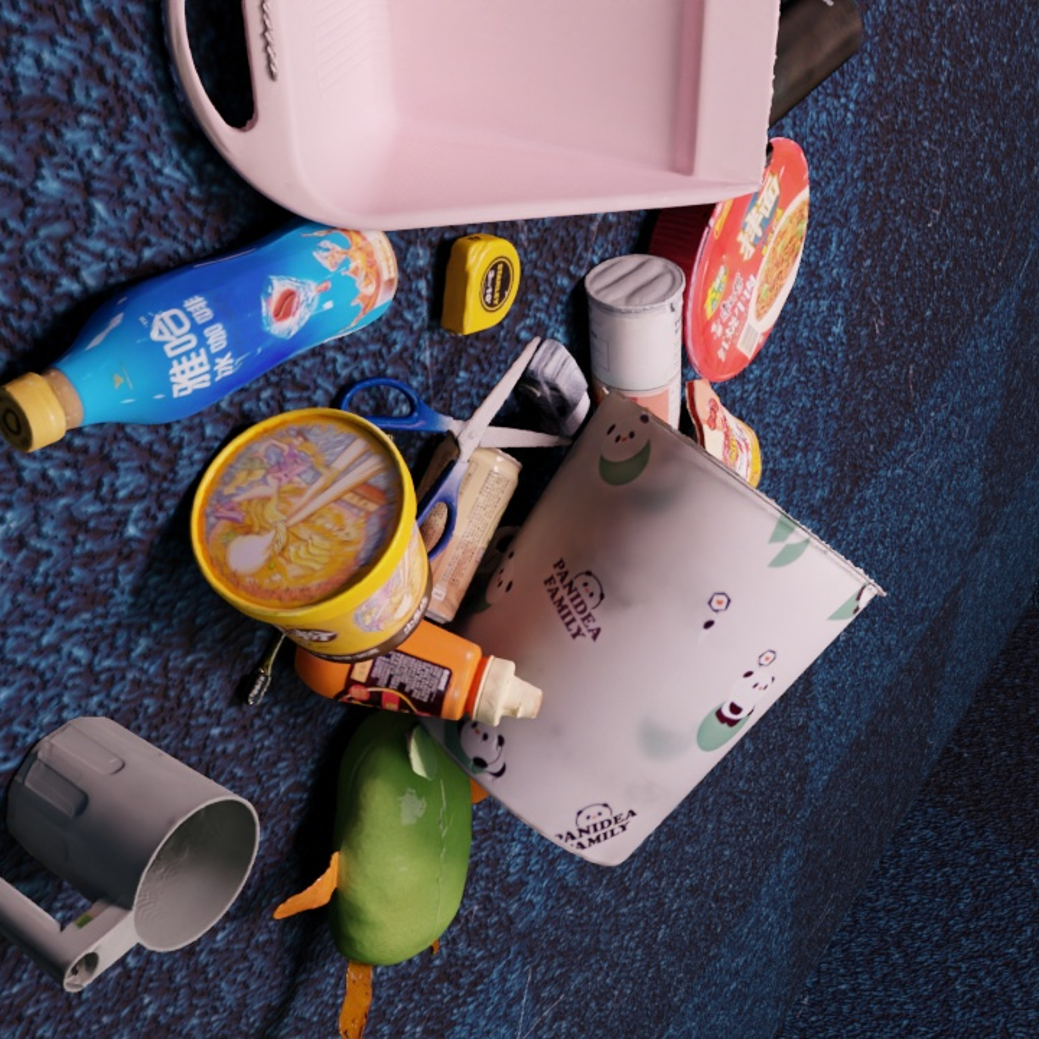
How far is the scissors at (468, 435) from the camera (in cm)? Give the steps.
Opposite edges: (418, 508), (588, 407)
Physical size across the view ≈ 12.1 cm
Size in the image = √((588 − 418)² + (508 − 407)²) = 198 px
Focal length ≈ 1320 px
Depth = focal length × physical size ÷ size in the image = 1320 × 12.1 ÷ 198 = 80.7 cm
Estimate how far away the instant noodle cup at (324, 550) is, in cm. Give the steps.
Opposite edges: (317, 408), (319, 657)
Physical size across the view ≈ 13.6 cm
Size in the image = √((319 − 317)² + (657 − 408)²) = 249 px
Depth = focal length × physical size ÷ size in the image = 1320 × 13.6 ÷ 249 = 72.1 cm
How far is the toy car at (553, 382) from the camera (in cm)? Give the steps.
Opposite edges: (534, 354), (580, 427)
Physical size across the view ≈ 6.2 cm
Size in the image = √((580 − 534)² + (427 − 354)²) = 86 px
Depth = focal length × physical size ÷ size in the image = 1320 × 6.2 ÷ 86 = 95.2 cm
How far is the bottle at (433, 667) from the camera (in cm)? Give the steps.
Opposite edges: (295, 650), (542, 692)
Physical size across the view ≈ 15.2 cm
Size in the image = √((542 − 295)² + (692 − 650)²) = 251 px
Depth = focal length × physical size ÷ size in the image = 1320 × 15.2 ÷ 251 = 79.9 cm
